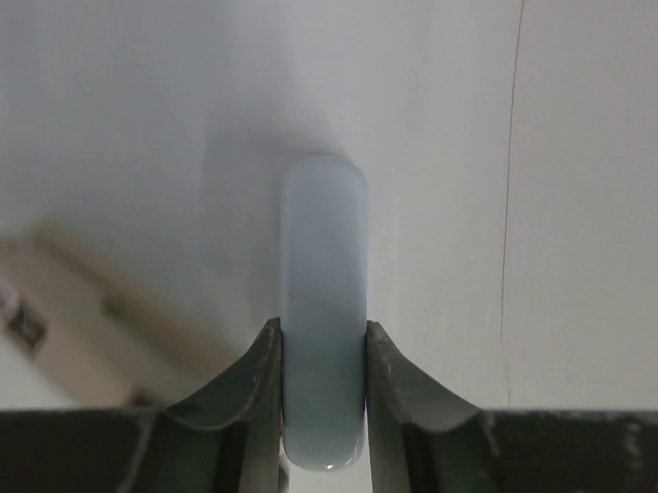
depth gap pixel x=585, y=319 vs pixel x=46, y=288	3.1 cm
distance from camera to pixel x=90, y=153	16.3 cm
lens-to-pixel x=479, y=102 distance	15.5 cm
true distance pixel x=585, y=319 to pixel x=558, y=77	10.6 cm
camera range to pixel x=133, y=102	15.7 cm
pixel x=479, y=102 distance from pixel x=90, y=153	15.7 cm
